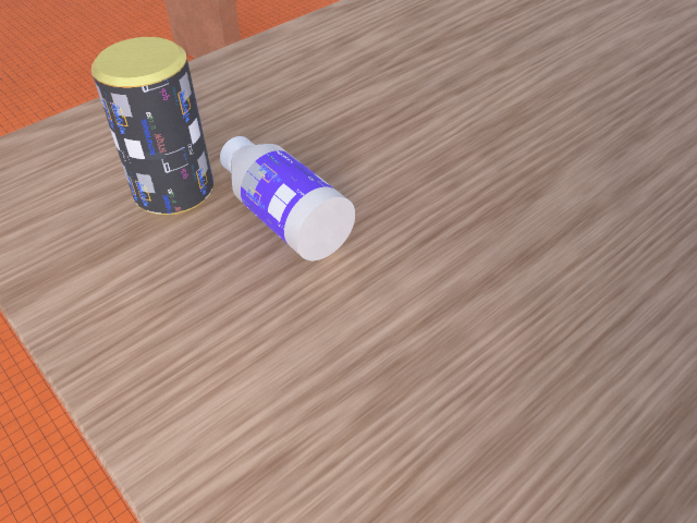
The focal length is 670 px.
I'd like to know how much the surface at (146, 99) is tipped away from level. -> 90°
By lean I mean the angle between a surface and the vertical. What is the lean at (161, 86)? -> 1°
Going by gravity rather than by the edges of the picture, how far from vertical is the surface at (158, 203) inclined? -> 0°
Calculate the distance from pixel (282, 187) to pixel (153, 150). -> 0.100 metres
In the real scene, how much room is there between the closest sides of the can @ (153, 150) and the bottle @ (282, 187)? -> 0.009 metres
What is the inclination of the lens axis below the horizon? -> 45°
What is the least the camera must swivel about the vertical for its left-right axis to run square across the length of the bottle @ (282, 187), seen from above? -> 37°
